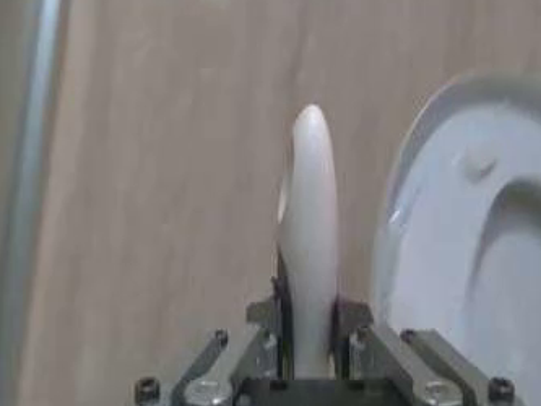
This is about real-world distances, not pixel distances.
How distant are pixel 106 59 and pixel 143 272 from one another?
0.722 feet

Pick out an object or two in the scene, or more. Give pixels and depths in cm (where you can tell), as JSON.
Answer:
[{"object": "lid", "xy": [476, 228], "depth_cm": 50.0}, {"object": "handle", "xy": [312, 187]}]

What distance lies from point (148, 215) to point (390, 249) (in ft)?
1.14

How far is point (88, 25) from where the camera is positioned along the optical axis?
0.71m

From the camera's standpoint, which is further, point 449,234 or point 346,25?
point 346,25

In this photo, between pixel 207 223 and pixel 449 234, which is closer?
pixel 449 234

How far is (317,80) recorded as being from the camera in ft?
2.46

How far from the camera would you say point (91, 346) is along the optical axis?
683 mm

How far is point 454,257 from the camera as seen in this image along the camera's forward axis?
0.49m

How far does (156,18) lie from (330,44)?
0.25 meters

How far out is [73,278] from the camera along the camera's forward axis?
684 millimetres

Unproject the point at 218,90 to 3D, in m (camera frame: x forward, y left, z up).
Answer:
(0.729, 0.074, 0.118)

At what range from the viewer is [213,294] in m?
0.71

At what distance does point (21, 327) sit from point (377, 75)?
537mm

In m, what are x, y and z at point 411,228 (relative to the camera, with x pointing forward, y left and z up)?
(0.493, -0.131, -0.017)

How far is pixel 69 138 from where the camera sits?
0.70m

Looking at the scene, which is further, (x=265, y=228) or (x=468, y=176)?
(x=265, y=228)

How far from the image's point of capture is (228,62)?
2.406ft
